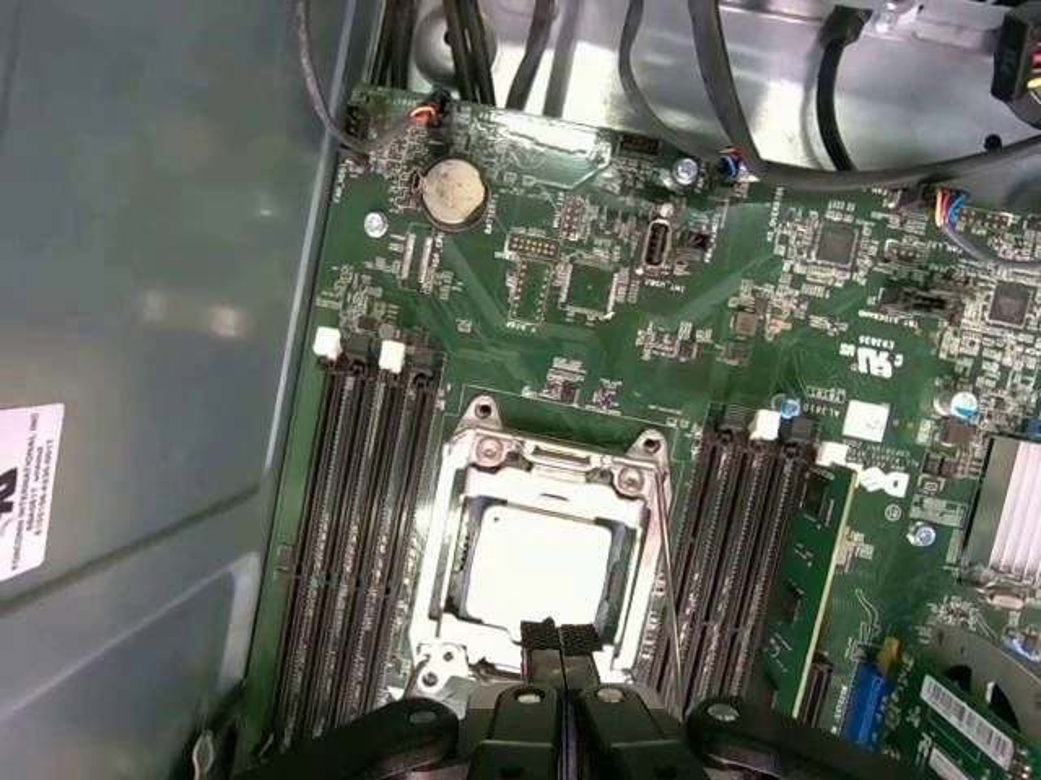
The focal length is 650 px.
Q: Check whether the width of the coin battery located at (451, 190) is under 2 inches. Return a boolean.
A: True
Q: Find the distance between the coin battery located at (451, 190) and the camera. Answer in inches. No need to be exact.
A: 8 inches
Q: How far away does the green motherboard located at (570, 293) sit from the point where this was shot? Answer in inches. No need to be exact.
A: 8 inches
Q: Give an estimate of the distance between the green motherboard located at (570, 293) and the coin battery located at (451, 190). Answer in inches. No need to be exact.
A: 2 inches
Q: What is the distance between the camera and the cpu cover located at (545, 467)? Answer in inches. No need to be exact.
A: 8 inches
